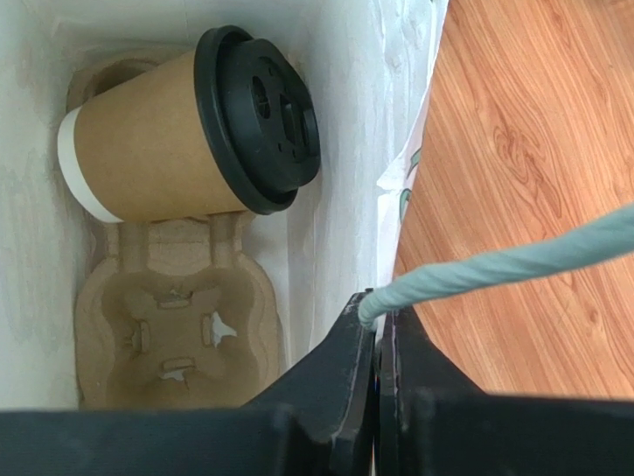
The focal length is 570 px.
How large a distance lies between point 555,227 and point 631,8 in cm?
18.7

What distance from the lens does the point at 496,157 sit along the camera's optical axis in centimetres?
40.1

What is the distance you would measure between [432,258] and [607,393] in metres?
0.18

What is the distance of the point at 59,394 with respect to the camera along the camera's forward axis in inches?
10.51

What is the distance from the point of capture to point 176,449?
34mm

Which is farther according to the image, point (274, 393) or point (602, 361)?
point (602, 361)

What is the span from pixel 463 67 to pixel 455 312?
176 mm

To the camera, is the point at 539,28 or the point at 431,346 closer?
the point at 431,346

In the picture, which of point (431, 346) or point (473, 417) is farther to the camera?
point (431, 346)

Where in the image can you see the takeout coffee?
[179, 139]

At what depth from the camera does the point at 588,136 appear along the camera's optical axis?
411mm

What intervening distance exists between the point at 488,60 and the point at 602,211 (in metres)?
0.14

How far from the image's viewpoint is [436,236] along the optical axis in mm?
393

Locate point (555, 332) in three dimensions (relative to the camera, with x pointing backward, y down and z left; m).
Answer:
(-0.405, 0.071, -0.179)

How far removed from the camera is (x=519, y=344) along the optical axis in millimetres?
401

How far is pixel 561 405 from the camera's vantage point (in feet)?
0.11

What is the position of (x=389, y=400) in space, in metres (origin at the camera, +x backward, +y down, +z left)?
(-0.079, 0.023, -0.010)

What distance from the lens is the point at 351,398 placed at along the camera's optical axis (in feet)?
0.26
